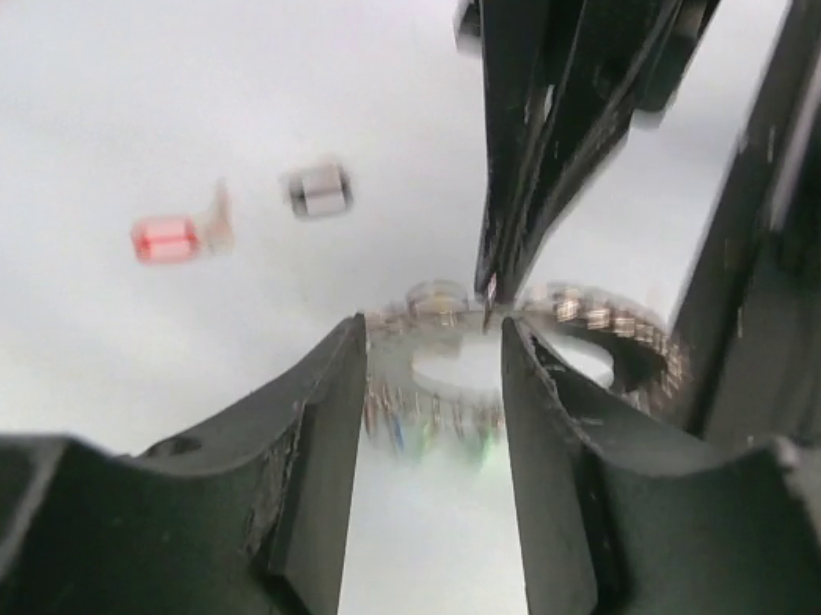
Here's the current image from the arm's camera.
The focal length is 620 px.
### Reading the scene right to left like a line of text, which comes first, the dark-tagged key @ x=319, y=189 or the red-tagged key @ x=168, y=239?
The dark-tagged key

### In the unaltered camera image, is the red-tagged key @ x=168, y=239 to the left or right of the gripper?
Left

